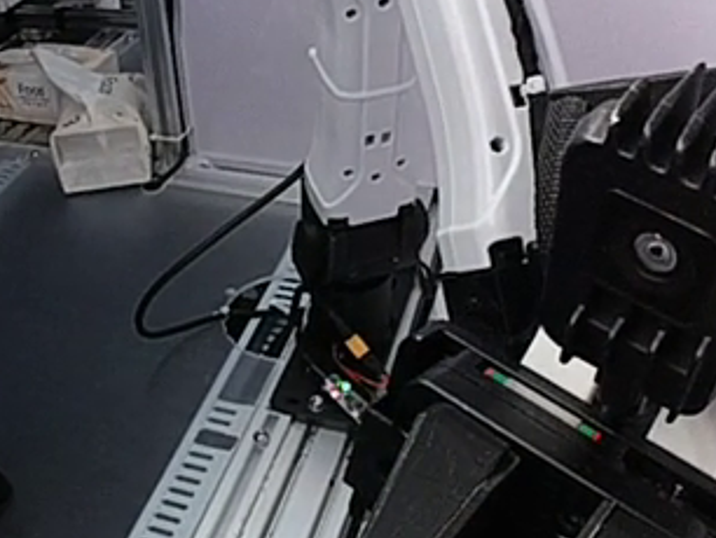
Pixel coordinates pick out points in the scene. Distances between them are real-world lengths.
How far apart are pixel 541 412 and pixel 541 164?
12.3 centimetres

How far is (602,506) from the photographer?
14.0 cm

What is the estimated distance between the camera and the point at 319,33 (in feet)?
1.38

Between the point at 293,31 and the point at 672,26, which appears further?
the point at 293,31

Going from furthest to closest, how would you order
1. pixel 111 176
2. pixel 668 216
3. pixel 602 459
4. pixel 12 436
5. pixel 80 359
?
1. pixel 111 176
2. pixel 80 359
3. pixel 12 436
4. pixel 602 459
5. pixel 668 216

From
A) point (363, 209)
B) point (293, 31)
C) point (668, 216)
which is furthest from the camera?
point (293, 31)

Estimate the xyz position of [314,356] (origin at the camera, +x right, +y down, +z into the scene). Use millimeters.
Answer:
(-32, 65, 592)

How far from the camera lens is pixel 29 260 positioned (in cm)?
70.0

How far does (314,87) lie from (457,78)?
49.4 cm

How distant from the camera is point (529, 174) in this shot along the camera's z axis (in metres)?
0.28

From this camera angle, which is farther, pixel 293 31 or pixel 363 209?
pixel 293 31

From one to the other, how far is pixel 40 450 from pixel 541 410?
1.531 feet

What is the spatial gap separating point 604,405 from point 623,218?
6.1 cm

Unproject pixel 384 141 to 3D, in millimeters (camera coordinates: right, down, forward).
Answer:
(16, -75, 466)

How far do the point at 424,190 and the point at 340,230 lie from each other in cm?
5.9

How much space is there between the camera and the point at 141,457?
1.753 ft

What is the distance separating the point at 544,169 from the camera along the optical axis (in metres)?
0.26

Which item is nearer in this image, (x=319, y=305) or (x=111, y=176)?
(x=319, y=305)

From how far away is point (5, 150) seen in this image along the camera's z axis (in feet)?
2.81

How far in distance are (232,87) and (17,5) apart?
633 millimetres

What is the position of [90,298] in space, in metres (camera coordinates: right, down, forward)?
(-0.231, 0.027, 0.662)

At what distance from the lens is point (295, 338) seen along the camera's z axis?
0.62m

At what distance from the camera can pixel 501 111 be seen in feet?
0.91
